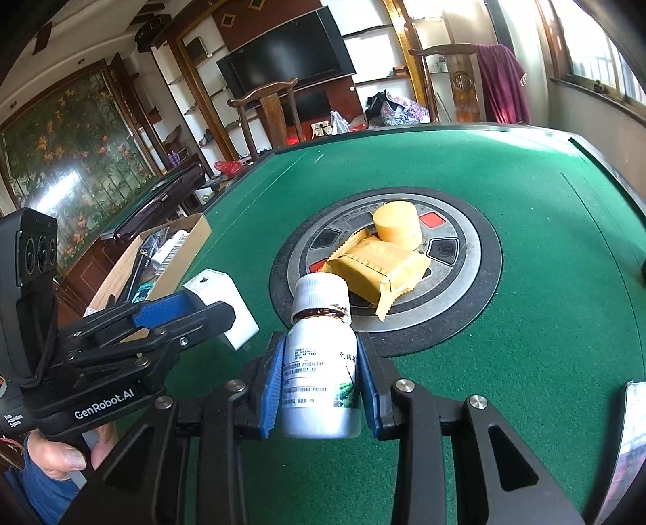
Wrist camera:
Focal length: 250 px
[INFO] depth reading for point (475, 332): 142 mm.
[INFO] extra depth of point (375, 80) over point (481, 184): 1327 mm.
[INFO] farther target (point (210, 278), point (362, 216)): Point (362, 216).
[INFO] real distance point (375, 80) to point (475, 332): 2212 mm.
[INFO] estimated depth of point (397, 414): 69 mm.
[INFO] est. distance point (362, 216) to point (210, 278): 187 mm.
